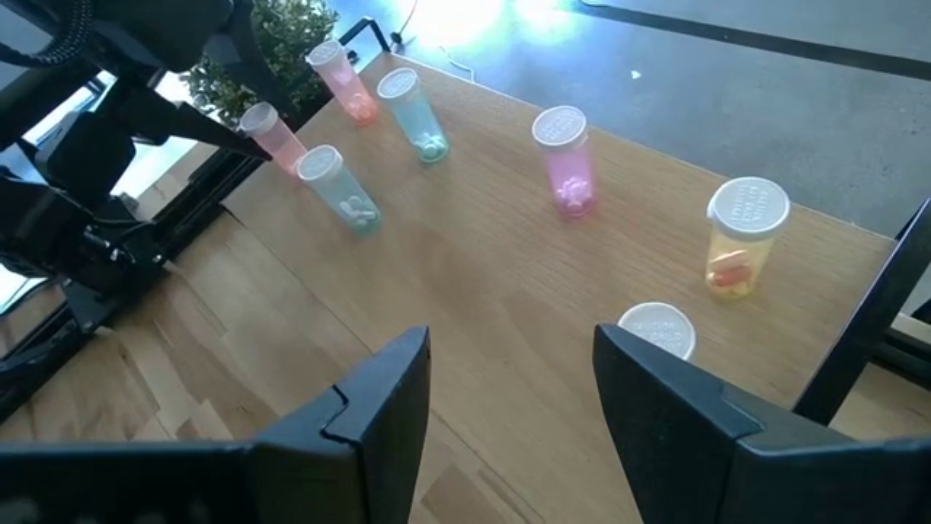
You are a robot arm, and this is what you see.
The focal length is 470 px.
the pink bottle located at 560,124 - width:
2 centimetres
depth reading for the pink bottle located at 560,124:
23 centimetres
